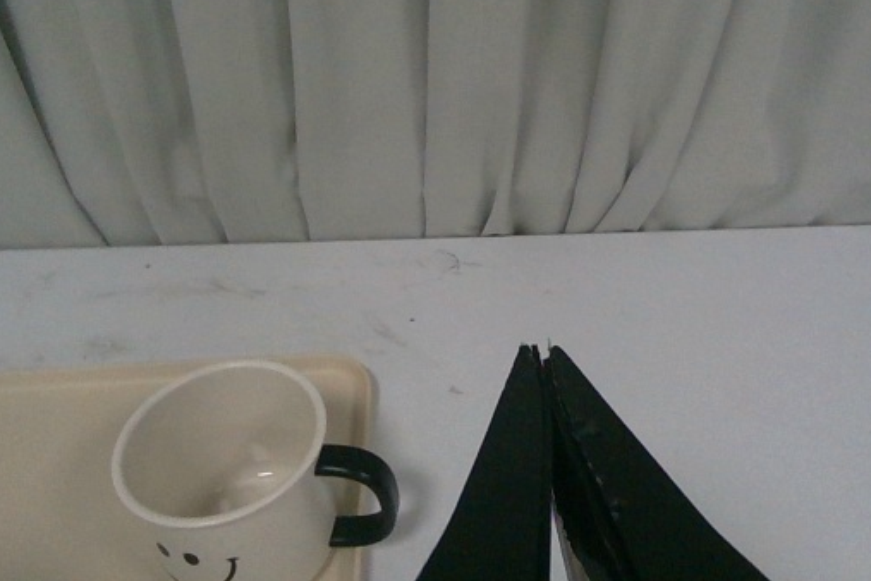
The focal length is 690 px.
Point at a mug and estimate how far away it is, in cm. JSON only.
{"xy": [222, 456], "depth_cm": 37.8}
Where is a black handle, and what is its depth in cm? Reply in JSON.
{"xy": [344, 463], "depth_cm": 31.2}
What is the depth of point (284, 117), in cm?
51.4
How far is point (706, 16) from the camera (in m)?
0.470
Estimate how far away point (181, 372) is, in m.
0.466
